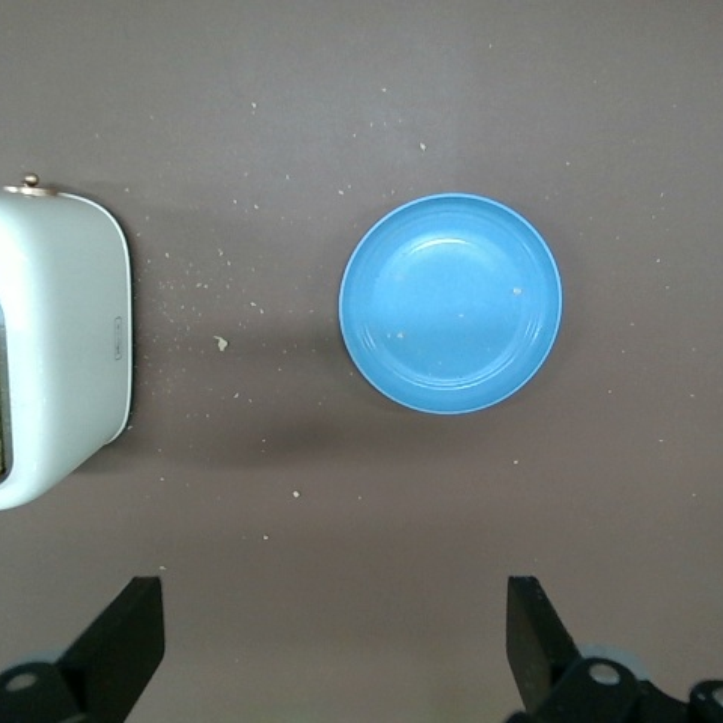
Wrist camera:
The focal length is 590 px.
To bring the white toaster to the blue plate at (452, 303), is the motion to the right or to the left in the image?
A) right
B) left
A) right
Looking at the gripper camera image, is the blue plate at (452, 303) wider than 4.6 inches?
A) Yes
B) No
A) Yes
